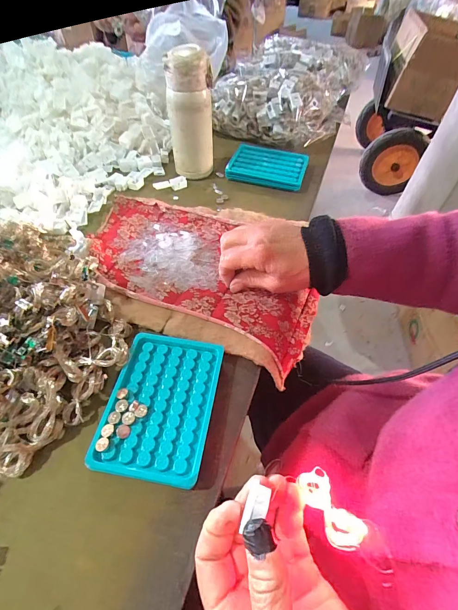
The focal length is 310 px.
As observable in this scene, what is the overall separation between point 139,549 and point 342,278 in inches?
11.71

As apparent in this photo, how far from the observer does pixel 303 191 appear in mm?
519

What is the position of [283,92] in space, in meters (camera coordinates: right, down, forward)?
(0.095, -0.374, 0.543)

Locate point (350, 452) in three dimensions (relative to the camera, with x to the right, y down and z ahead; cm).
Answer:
(13.3, 16.1, 33.8)

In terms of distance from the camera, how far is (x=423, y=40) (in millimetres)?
1225

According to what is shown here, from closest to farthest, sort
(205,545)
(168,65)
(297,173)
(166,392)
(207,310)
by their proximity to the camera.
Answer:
1. (205,545)
2. (166,392)
3. (207,310)
4. (168,65)
5. (297,173)

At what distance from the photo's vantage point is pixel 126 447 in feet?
0.873

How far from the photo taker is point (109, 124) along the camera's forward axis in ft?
1.851

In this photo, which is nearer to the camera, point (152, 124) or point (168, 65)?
point (168, 65)

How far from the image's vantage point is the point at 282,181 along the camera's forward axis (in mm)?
516

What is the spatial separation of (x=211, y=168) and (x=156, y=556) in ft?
1.713

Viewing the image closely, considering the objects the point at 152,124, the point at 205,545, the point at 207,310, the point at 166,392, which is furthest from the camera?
the point at 152,124

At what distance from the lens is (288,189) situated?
0.517 meters

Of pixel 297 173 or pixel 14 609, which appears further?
pixel 297 173

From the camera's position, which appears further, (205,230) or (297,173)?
(297,173)

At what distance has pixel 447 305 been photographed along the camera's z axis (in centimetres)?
35.1

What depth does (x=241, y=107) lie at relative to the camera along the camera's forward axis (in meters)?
0.582

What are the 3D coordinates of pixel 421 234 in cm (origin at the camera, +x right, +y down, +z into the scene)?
(19.6, -7.2, 31.4)

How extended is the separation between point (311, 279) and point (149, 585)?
0.290 metres

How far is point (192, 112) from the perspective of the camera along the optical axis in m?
0.462

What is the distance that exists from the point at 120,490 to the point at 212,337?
0.535 ft

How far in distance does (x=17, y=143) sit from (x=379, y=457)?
69.3 centimetres

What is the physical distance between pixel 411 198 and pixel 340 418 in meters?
1.249
